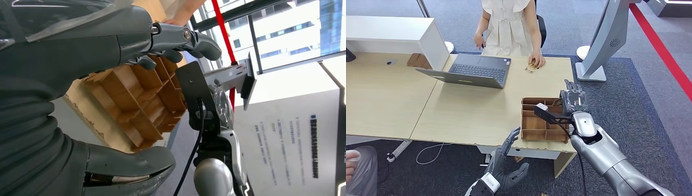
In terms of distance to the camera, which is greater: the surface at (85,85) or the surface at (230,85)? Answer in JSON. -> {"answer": "surface at (230,85)"}
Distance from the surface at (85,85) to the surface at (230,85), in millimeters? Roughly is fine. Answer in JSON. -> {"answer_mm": 1251}
